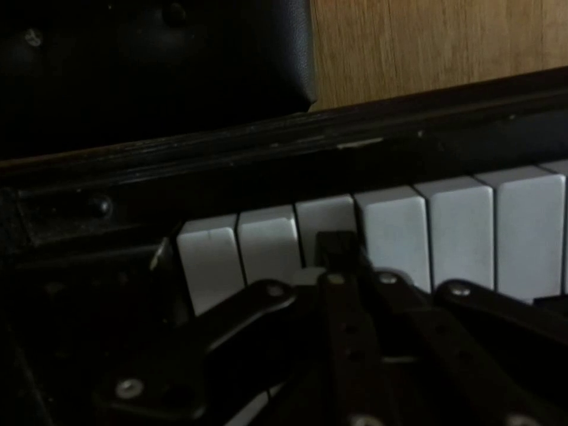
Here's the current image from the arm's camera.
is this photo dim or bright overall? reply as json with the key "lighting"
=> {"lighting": "dim"}
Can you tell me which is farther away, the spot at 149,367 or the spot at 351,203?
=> spot at 351,203
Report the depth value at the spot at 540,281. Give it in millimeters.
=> 170
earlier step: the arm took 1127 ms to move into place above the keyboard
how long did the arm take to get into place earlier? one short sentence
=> it took 1127 ms to move into place.
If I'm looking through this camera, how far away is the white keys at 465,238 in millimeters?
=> 164
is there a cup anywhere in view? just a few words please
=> no, no cup in view
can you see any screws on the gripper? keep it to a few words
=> yes, several screws
